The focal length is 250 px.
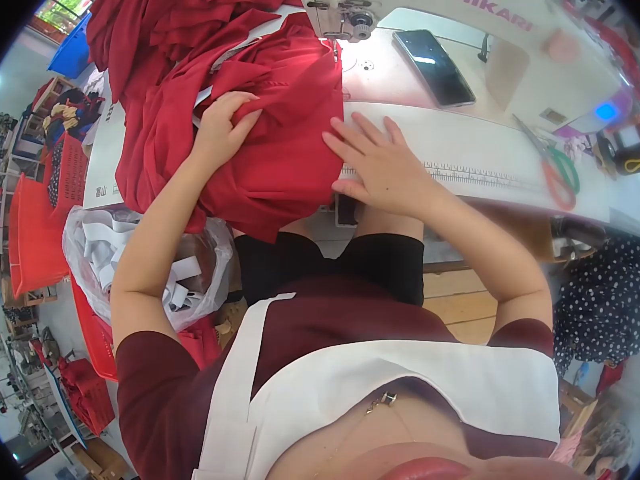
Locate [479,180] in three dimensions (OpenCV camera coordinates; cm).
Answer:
(22.1, -8.5, 28.3)

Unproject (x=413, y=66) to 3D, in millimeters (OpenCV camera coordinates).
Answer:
(139, -266, 284)

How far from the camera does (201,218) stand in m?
0.35

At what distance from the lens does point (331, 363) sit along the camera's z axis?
161 millimetres

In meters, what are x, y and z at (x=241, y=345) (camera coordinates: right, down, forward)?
(-0.067, 0.088, 0.187)

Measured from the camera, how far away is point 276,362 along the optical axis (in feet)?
0.56

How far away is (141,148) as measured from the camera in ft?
1.00

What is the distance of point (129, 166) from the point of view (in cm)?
30.5

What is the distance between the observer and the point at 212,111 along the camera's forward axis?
0.852 feet

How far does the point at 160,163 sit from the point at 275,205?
0.19m

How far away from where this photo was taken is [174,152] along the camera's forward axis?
28.2 centimetres

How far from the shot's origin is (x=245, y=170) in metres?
0.31

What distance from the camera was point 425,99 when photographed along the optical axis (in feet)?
0.95
